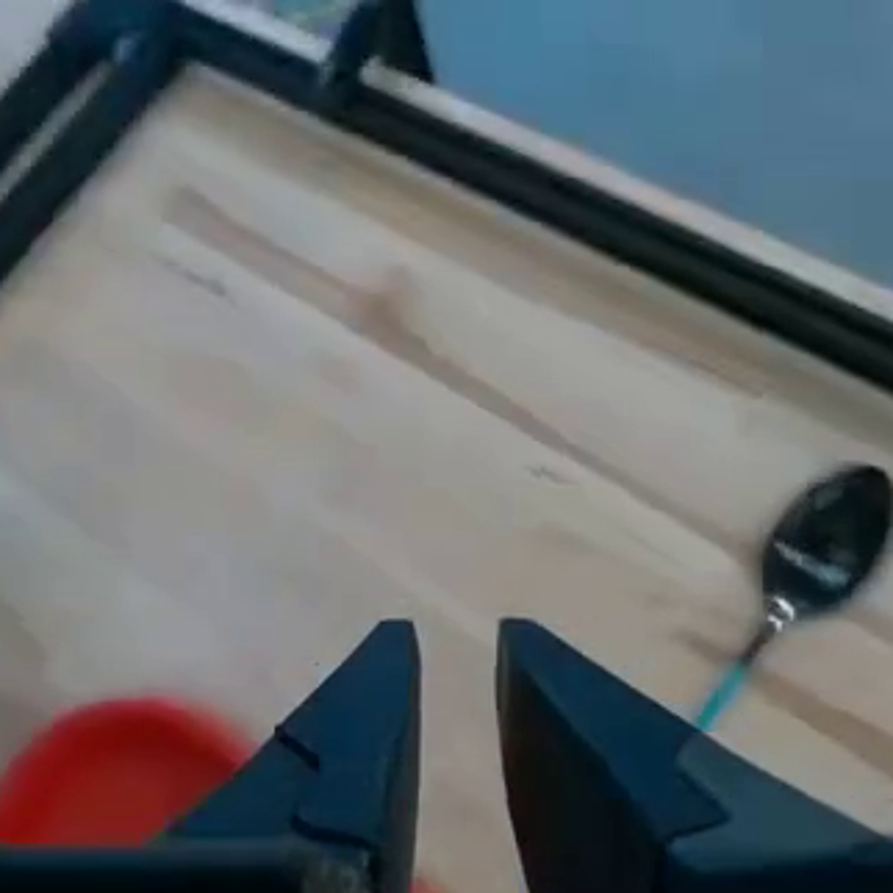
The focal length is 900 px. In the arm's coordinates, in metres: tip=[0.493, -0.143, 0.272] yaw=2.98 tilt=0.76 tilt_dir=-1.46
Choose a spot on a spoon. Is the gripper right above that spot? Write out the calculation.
Spoon: pixel (836, 528)
Where the gripper would land: (575, 786)
Error right in the image ≈ 0.111 m
Error up in the image ≈ 0.097 m
Image right, in the arm's axes = (cos(yaw), sin(yaw)) = (cos(2.98), sin(2.98)) = (-0.987, 0.161)
Image up, in the arm's axes = (-sin(yaw), cos(yaw)) = (-0.161, -0.987)
Move = error right * image right + error up * image up = 0.111 * (-0.987, 0.161) + 0.097 * (-0.161, -0.987) = (-0.125, -0.078) m
New position = tip + move = (0.493, -0.143) + (-0.125, -0.078) = (0.368, -0.221) m
Length of the move = sqrt((-0.125)^2 + (-0.078)^2) = 0.147 m
Lined up (within 0.02 m)? 0.147 >= 0.02, so no
